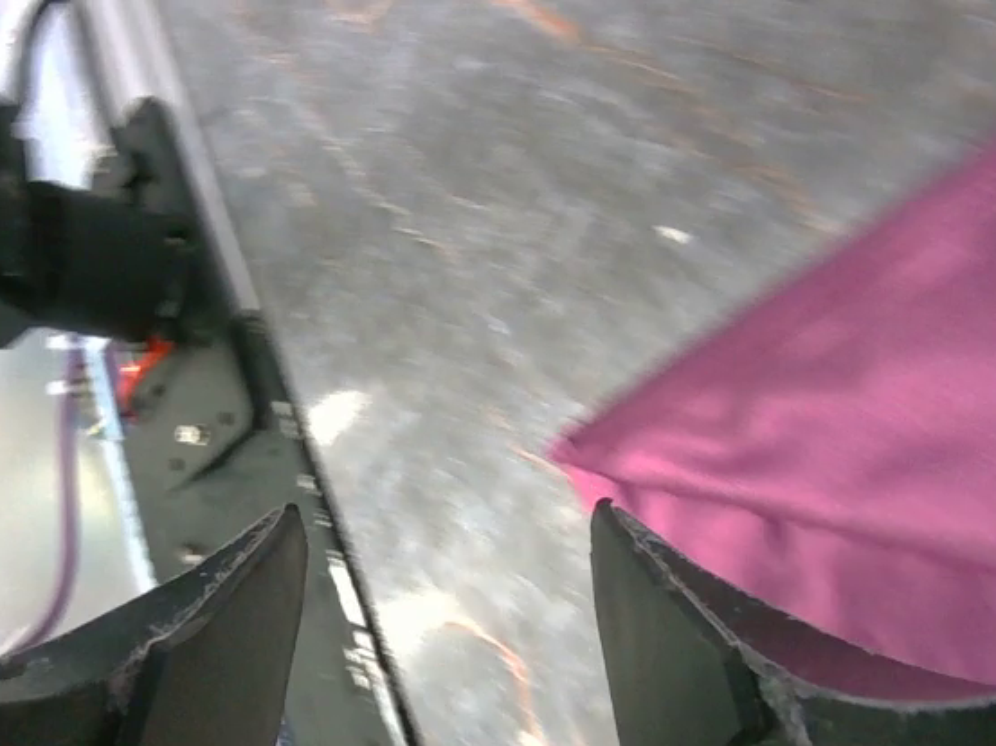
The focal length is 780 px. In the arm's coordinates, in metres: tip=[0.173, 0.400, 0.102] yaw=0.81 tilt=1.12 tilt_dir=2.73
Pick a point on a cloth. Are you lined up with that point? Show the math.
Cloth: pixel (923, 451)
Where the gripper would land, going straight down: (644, 524)
Error right in the picture: about 0.071 m
Error up in the picture: about 0.017 m
Picture right, in the arm's axes = (cos(yaw), sin(yaw)) = (cos(0.81), sin(0.81)) = (0.689, 0.724)
Picture up, in the arm's axes = (-sin(yaw), cos(yaw)) = (-0.724, 0.689)
Move = error right * picture right + error up * picture up = 0.071 * (0.689, 0.724) + 0.017 * (-0.724, 0.689) = (0.037, 0.063) m
Goal = tip + move = (0.173, 0.400) + (0.037, 0.063) = (0.210, 0.463) m
Distance to move = sqrt(0.037^2 + 0.063^2) = 0.073 m
Lined up (within 0.02 m)? 0.073 >= 0.02, so no
